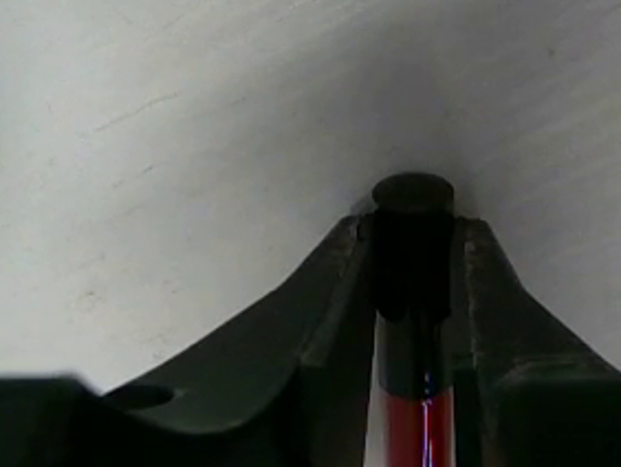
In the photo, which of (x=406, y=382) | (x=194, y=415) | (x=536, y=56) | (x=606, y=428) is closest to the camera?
(x=606, y=428)

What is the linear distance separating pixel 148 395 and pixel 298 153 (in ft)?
0.235

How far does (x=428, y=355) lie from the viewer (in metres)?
0.149

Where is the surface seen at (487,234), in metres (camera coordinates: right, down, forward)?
(0.027, 0.000, 0.132)

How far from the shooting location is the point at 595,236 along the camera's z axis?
0.145 meters

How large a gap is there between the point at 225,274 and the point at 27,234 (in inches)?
1.36

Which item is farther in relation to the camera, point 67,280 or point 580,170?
point 67,280

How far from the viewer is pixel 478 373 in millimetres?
82

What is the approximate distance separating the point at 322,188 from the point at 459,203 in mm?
23

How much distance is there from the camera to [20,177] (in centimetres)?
15.3

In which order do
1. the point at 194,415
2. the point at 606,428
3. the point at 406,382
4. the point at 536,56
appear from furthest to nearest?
1. the point at 406,382
2. the point at 536,56
3. the point at 194,415
4. the point at 606,428

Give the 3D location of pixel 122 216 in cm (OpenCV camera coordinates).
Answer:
(-3.2, -0.3, 15.5)

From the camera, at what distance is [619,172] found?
0.138m

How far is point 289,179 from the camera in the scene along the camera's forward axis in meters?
0.147

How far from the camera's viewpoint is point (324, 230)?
0.151m

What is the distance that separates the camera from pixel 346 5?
0.130 meters

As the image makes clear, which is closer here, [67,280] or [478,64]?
[478,64]

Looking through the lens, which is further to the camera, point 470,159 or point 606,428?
point 470,159

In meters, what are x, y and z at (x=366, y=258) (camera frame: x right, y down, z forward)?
(0.008, 0.003, 0.126)

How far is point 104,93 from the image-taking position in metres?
0.143

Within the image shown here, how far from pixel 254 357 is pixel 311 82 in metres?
0.060
